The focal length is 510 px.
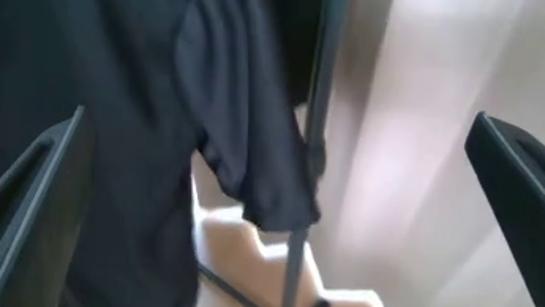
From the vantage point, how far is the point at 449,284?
38.46 inches

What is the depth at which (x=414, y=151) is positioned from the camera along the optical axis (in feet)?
2.68

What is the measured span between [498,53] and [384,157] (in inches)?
11.02

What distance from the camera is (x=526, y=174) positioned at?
0.13 m

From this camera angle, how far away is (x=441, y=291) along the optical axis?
1.01 metres

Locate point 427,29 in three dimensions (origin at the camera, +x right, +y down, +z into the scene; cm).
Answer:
(19.6, -15.7, 65.8)

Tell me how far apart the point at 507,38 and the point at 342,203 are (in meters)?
0.48

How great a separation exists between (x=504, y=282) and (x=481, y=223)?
0.464 ft

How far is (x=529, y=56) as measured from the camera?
60.7cm

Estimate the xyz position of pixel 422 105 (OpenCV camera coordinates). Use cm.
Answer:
(21.4, -6.9, 74.2)

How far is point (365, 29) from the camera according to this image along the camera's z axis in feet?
2.31

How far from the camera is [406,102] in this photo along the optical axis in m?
0.76

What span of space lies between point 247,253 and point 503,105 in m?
0.83

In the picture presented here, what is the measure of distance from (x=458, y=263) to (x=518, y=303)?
11.7cm

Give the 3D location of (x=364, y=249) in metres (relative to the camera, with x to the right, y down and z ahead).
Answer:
(0.192, 0.201, 1.083)

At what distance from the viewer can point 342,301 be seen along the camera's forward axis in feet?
4.21

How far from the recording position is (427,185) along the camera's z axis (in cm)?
85.2
